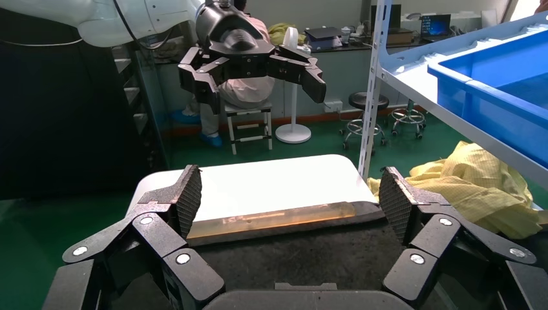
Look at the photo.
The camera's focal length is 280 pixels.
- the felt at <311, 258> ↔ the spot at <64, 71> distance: 171.5 cm
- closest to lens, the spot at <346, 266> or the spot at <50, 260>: the spot at <346, 266>
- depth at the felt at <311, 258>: 49.9 cm
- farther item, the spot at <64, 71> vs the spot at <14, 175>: the spot at <14, 175>
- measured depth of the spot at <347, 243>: 52.5 cm
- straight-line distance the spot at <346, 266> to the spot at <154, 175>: 55.0 cm
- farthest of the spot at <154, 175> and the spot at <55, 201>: the spot at <55, 201>
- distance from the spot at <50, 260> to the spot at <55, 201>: 59.2 cm
